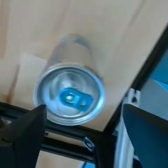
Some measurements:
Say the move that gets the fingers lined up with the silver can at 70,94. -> 0.012 m to the left and 0.013 m up.
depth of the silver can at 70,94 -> The silver can at 70,94 sits about 0.106 m away.
